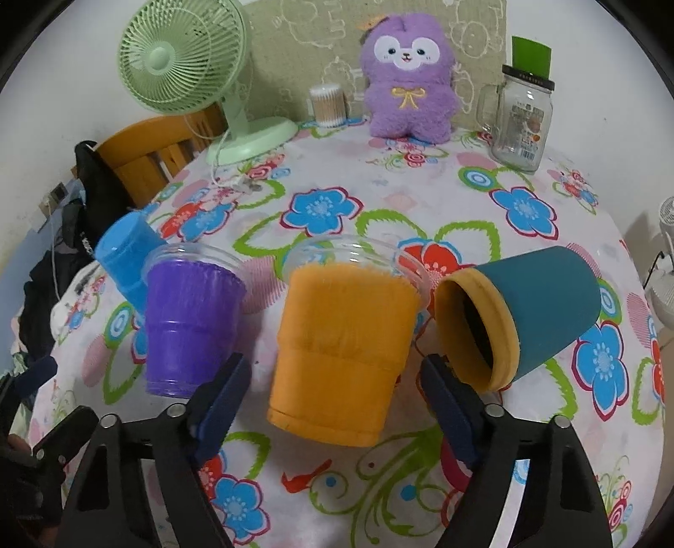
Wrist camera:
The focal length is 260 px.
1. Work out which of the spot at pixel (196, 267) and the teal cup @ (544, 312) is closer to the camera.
the teal cup @ (544, 312)
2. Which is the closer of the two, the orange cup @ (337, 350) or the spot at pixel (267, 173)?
the orange cup @ (337, 350)
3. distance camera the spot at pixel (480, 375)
5 inches
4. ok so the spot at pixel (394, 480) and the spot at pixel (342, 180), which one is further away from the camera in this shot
the spot at pixel (342, 180)
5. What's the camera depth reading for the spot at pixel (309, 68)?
13 inches
